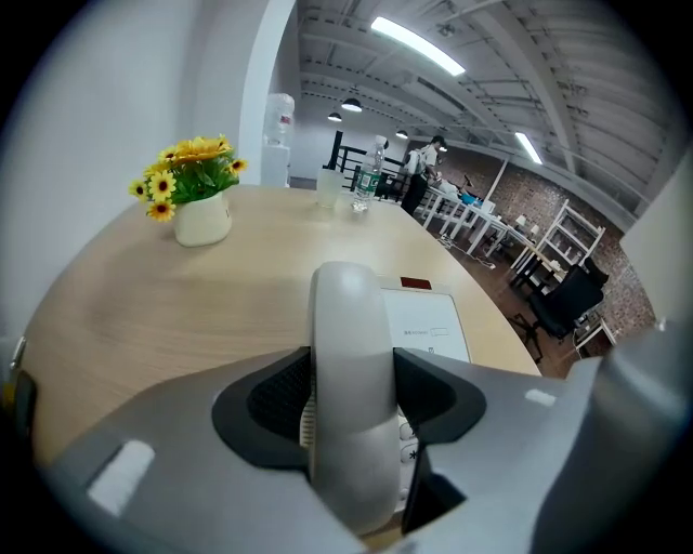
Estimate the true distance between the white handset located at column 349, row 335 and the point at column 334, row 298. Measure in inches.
Around 1.0 inches.
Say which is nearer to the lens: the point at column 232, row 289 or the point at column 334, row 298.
The point at column 334, row 298.
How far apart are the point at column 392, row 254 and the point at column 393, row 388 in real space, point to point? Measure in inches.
Around 11.6 inches.
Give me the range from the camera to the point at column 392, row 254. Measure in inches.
Around 13.6 inches.
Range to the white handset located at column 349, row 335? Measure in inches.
Around 3.4 inches.
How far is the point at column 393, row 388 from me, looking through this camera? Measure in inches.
Around 3.0 inches.
